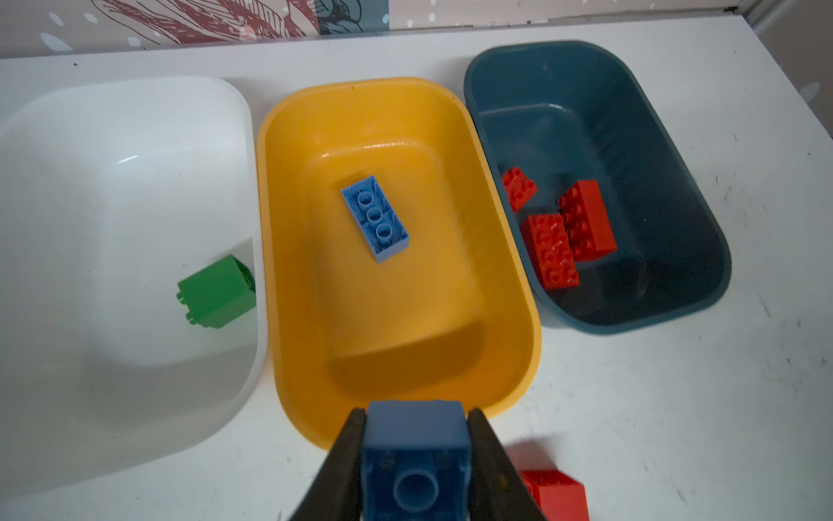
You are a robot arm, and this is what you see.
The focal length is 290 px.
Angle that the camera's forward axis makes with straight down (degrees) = 19
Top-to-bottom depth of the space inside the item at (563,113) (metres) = 0.063
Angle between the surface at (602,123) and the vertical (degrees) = 5
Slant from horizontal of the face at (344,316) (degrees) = 1
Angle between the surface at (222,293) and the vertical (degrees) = 86
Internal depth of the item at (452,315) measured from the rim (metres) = 0.062
